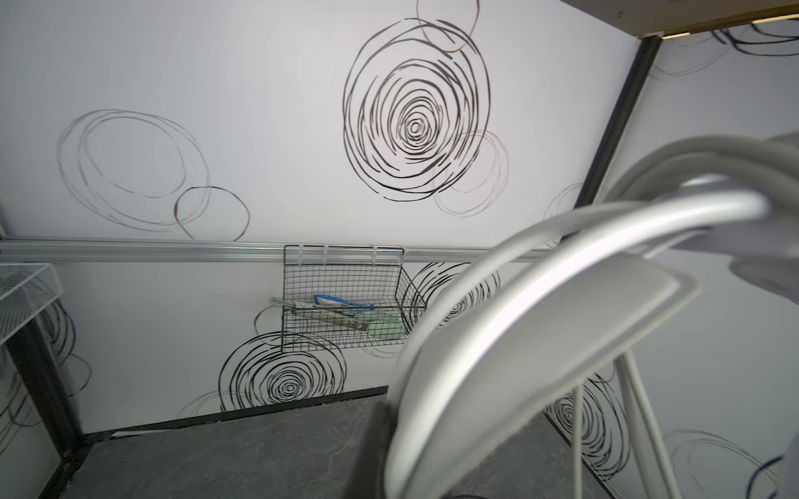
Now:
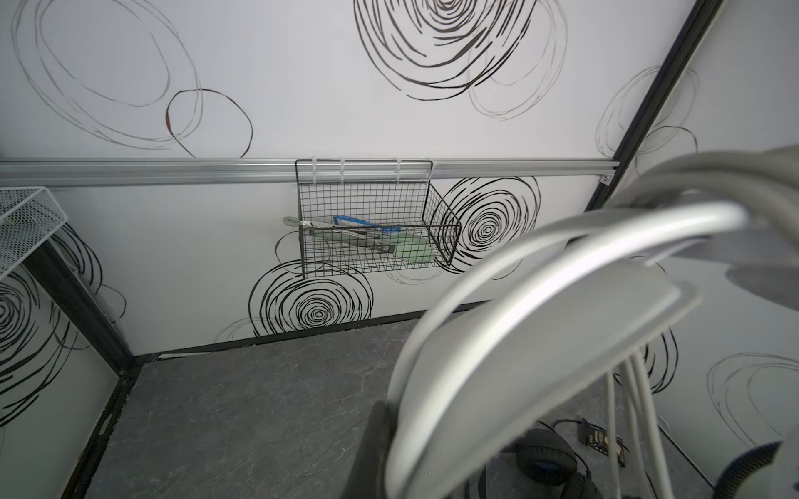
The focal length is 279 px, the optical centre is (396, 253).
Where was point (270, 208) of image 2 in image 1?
[256, 286]
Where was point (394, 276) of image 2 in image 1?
[367, 349]
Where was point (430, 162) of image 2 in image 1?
[401, 249]
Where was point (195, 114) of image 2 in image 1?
[201, 205]
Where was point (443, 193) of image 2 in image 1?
[413, 275]
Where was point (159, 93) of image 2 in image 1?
[173, 188]
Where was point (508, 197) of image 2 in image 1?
hidden
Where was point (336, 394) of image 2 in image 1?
[301, 478]
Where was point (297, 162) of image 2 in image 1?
[286, 247]
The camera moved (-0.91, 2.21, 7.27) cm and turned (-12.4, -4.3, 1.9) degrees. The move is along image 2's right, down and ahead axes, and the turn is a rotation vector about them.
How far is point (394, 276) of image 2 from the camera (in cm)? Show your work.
Same point in image 1: (367, 349)
Lens distortion: small
Without the rotation = (367, 349) rotated by (12.4, 4.3, -1.9) degrees = (391, 285)
Parallax in y = 285 − 276 = 9 px, too small to triangulate
Depth ≈ 76.2 cm
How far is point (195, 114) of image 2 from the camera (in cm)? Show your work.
Same point in image 1: (201, 205)
Lens distortion: small, but non-square pixels can throw off triangulation
Depth ≈ 44.1 cm
